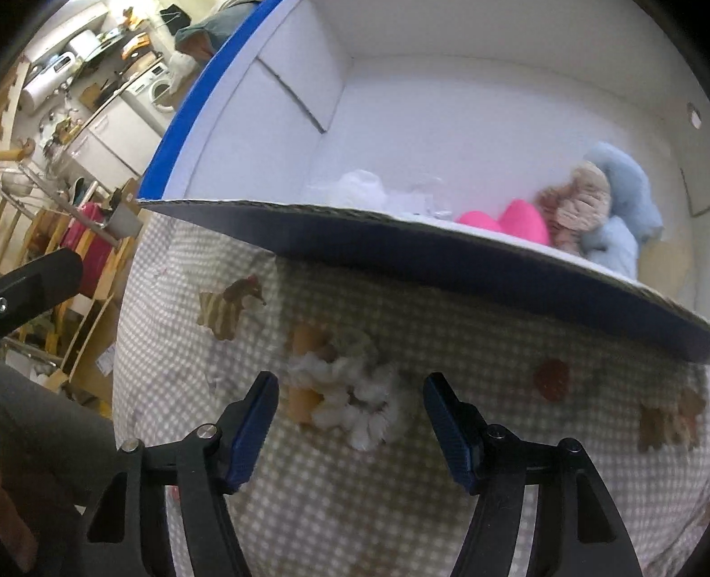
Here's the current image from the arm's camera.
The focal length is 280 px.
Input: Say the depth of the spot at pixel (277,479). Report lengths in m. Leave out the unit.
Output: 0.109
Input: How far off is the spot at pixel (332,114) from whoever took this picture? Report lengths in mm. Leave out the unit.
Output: 206
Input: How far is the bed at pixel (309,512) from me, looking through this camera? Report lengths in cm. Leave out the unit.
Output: 9.7
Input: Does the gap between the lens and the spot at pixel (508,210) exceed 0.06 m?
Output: Yes.
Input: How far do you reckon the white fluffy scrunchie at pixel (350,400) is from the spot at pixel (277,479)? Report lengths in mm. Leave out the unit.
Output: 57
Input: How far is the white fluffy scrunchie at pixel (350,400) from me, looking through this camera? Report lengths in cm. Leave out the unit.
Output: 11.9
